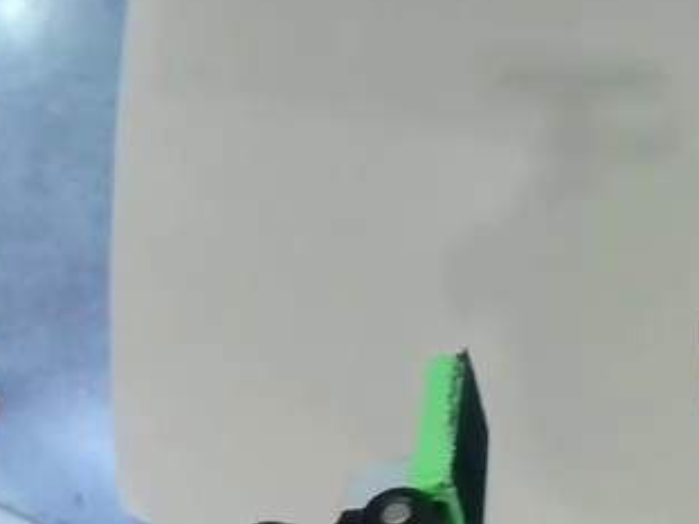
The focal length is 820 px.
distance the surface at column 284, row 140 and the surface at column 670, row 455
Measure in inches.
Answer:
11.1
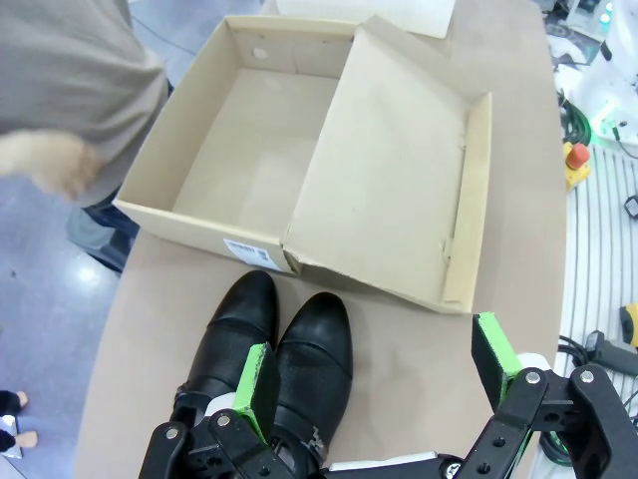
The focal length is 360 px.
distance the box at column 248, row 149 and the surface at column 20, row 313
Measure in inches.
Answer:
75.2
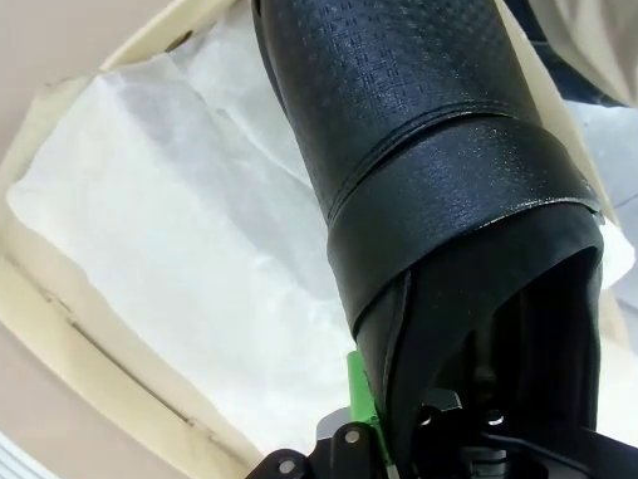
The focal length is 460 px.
distance the surface at column 575, row 143 and the shoe at column 407, row 112
Measure in inches.
Answer:
9.2
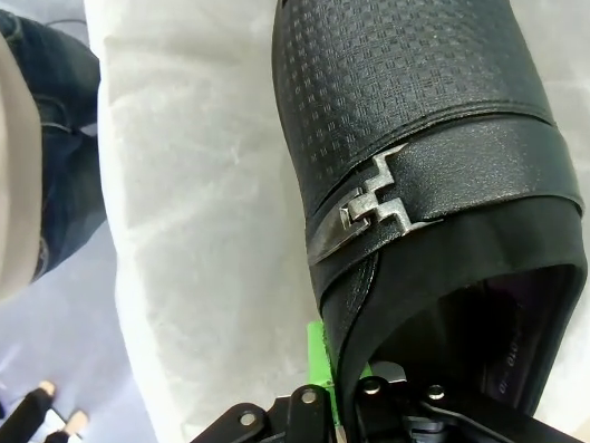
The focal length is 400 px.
distance the white tissue paper at column 200, row 191 and the surface at column 544, row 202
Measure in inches.
Answer:
5.1
